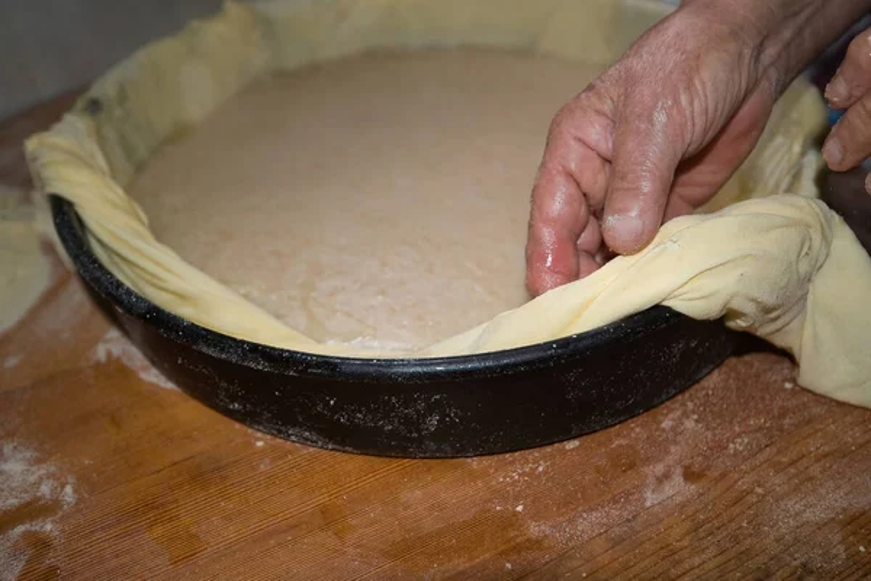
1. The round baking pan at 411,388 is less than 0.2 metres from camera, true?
no
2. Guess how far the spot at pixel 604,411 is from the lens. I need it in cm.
approximately 58.4 centimetres
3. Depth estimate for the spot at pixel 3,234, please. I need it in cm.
approximately 76.7 centimetres
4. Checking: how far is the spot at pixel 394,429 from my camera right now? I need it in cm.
approximately 57.1 centimetres
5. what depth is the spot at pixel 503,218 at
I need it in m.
approximately 0.726 metres
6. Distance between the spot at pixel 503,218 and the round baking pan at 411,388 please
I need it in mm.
approximately 208 millimetres
